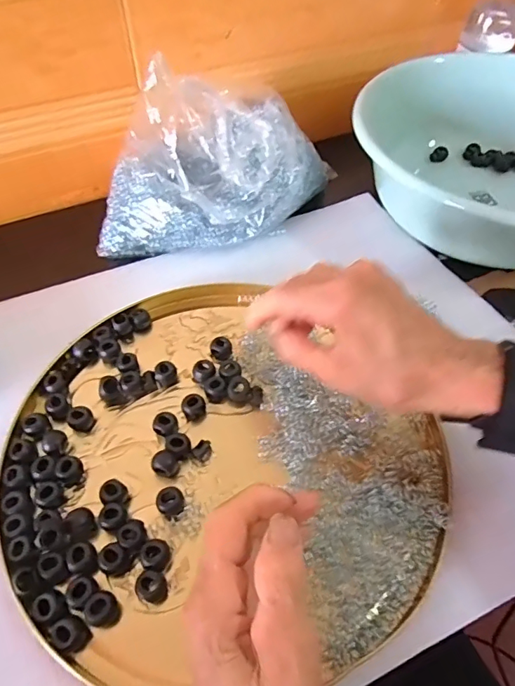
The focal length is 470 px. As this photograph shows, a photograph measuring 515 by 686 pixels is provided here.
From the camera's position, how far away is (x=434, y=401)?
247 millimetres

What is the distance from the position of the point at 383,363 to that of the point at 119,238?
0.296 meters

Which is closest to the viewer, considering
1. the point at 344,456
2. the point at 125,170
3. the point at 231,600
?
the point at 231,600

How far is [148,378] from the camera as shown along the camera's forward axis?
1.181ft

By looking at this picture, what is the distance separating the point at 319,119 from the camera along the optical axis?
0.570 meters

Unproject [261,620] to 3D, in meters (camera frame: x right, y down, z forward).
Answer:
(0.002, 0.116, 0.198)

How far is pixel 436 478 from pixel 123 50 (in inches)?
17.14

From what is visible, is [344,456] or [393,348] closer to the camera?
[393,348]

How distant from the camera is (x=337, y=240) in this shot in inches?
18.68

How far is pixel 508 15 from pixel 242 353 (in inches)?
19.54

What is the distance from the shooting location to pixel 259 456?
328mm

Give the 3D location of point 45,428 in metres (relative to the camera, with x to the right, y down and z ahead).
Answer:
(-0.151, 0.061, 0.338)

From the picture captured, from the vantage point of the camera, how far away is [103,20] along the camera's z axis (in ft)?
1.302

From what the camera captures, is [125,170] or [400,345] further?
[125,170]

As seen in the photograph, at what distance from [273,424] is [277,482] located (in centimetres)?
4.3

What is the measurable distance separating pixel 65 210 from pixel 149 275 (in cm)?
14.8

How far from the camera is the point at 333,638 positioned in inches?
10.29

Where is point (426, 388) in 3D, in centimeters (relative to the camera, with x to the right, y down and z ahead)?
(8.8, 2.4, 24.8)

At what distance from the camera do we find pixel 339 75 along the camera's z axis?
1.900 ft

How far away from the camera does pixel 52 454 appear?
321mm

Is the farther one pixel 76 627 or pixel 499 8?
pixel 499 8

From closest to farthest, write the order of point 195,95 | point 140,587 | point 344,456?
1. point 140,587
2. point 344,456
3. point 195,95

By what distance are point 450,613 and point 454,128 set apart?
506 millimetres
